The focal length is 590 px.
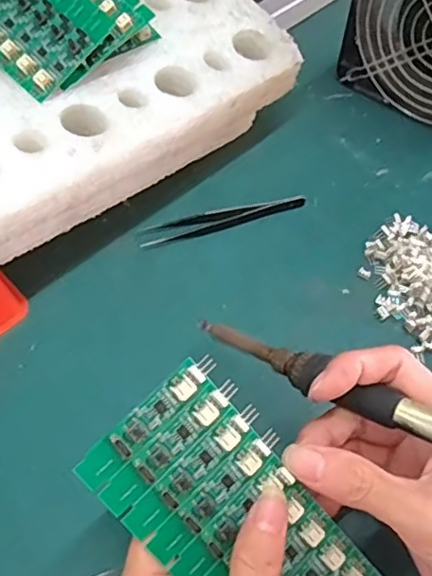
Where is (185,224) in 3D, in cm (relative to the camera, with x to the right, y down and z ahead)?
(-2.1, -4.3, 39.6)

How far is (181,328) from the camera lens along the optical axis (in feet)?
1.198

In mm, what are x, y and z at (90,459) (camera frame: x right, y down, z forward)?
(-50, 68, 232)

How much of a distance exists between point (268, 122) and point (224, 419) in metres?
0.279

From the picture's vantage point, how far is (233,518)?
0.796ft

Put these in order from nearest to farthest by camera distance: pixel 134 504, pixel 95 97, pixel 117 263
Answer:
pixel 134 504 → pixel 95 97 → pixel 117 263

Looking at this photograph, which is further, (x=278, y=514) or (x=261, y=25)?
(x=261, y=25)

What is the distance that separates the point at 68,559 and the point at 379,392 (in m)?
0.177

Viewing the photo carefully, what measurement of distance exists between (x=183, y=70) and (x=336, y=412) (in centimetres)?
23.2

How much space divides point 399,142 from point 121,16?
9.03 inches

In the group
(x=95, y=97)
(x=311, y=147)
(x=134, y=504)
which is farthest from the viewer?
(x=311, y=147)

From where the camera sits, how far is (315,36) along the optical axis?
20.65 inches

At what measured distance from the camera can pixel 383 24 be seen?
422 millimetres

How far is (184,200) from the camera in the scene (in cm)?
40.8

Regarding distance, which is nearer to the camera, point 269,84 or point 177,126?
point 177,126

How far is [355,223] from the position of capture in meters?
0.408

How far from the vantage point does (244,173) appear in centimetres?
42.8

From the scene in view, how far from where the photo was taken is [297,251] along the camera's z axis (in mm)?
399

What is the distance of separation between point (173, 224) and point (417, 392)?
0.669ft

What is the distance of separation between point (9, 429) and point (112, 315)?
9.0cm

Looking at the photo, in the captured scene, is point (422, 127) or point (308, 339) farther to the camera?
point (422, 127)

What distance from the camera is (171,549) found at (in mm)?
236

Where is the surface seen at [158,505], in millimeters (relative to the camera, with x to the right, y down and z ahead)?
(-23, 87, 235)
